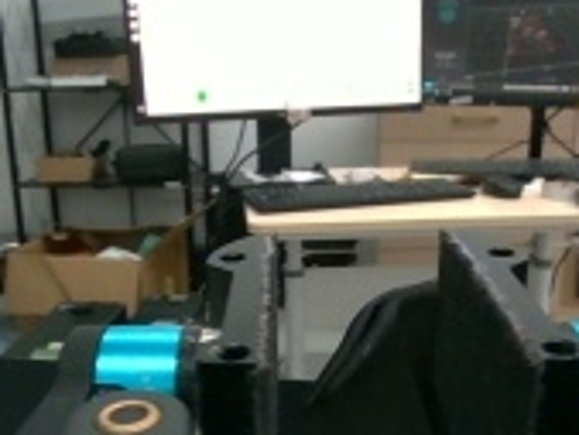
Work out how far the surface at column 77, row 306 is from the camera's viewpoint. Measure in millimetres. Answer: 1731
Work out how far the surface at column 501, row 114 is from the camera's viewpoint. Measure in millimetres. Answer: 2315
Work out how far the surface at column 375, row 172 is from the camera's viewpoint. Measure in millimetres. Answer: 1677
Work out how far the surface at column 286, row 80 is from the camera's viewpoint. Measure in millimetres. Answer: 1576
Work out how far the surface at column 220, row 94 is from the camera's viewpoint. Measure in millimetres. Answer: 1556
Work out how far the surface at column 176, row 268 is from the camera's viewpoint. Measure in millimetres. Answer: 2619
